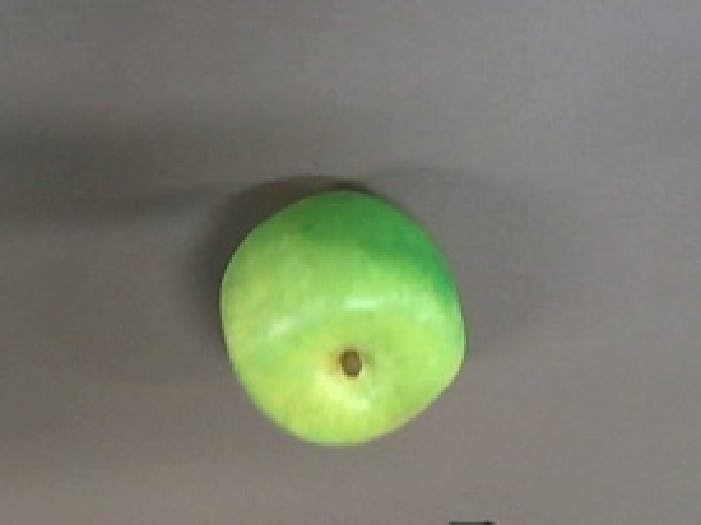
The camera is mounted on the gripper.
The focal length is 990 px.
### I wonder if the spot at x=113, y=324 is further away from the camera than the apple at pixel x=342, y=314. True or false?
true

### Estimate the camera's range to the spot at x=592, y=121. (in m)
0.355 m

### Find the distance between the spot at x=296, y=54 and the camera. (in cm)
33.4 cm

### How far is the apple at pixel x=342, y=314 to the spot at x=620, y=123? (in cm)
12.4 cm

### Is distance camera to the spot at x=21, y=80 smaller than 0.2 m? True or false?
false

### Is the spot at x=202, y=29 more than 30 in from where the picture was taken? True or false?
false

